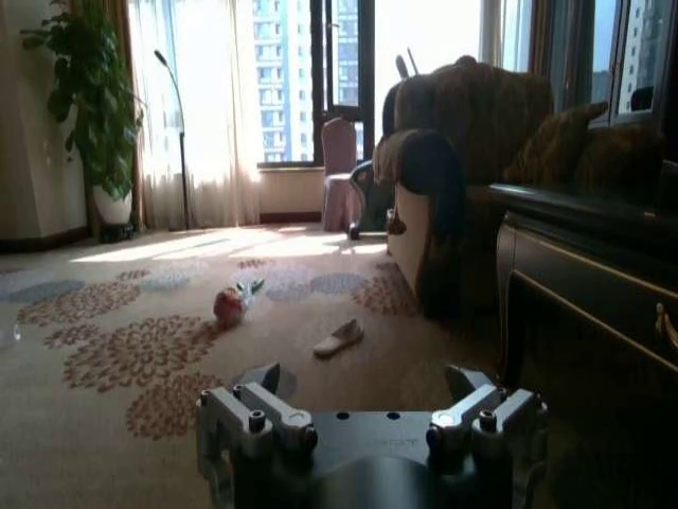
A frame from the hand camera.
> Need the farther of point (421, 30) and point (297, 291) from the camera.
point (421, 30)
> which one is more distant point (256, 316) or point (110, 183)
point (110, 183)
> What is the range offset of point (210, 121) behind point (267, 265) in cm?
138 centimeters
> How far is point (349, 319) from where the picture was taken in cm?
164 centimeters
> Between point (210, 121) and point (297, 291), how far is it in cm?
256 centimeters
